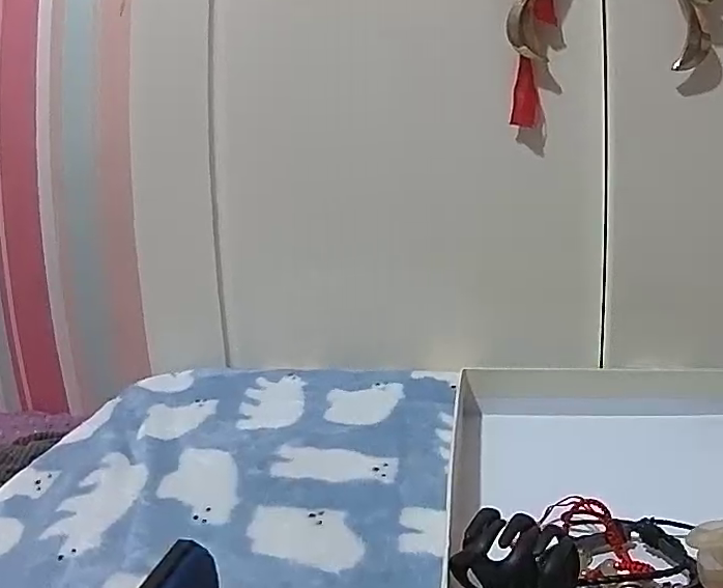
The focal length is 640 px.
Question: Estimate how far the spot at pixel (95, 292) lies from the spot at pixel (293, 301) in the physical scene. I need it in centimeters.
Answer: 86.0 cm

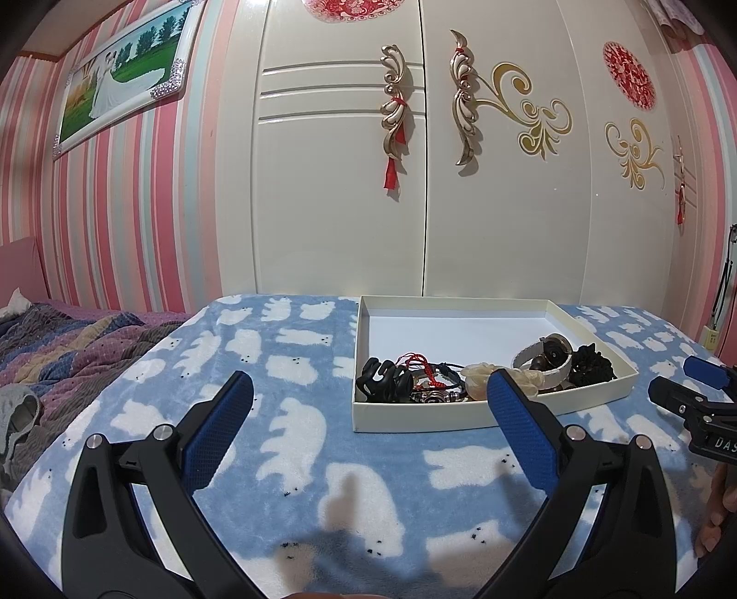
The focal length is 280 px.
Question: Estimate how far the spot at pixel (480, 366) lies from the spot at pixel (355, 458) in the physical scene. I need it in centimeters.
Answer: 12.3 cm

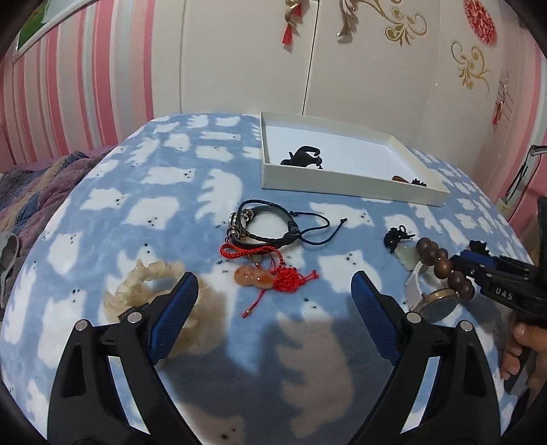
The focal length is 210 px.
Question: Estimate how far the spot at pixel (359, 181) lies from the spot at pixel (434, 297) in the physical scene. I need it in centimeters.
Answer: 17.0 cm

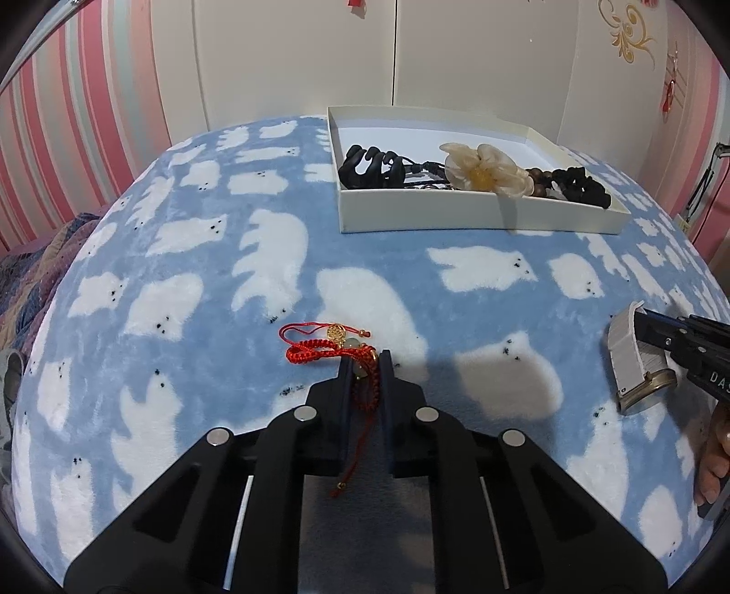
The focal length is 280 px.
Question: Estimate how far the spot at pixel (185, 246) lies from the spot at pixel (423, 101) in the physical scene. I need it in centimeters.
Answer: 43.1 cm

